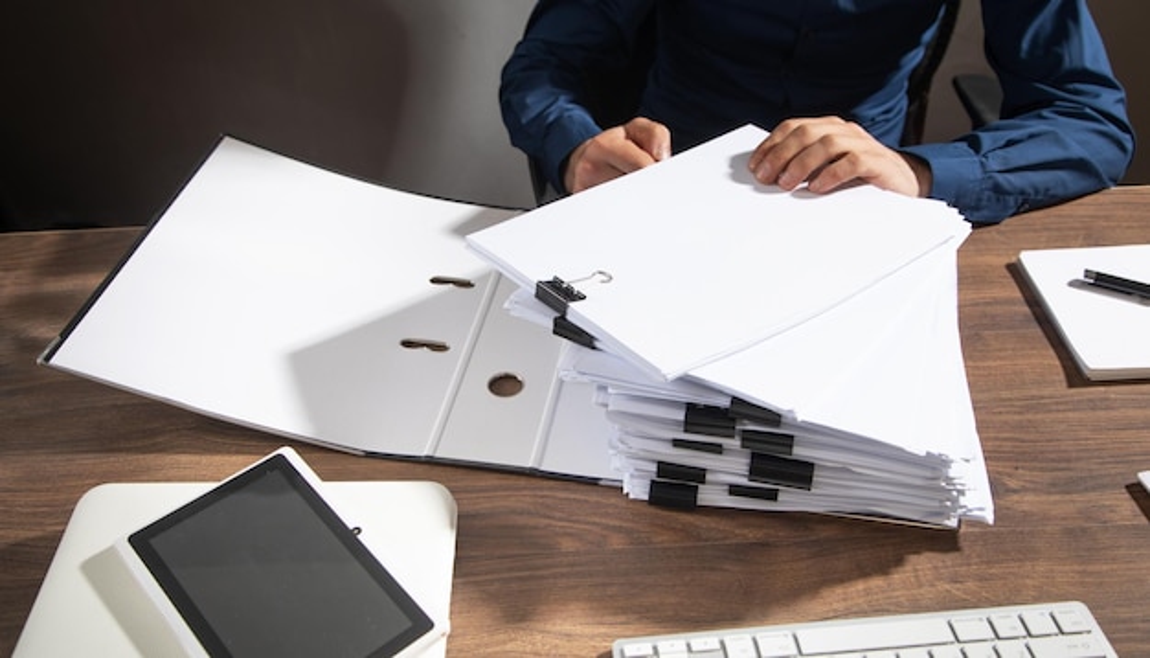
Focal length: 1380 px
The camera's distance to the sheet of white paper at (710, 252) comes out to 35.8 inches.
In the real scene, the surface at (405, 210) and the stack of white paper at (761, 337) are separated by 14.8 inches, point to point.
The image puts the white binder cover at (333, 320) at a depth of 39.1 inches.
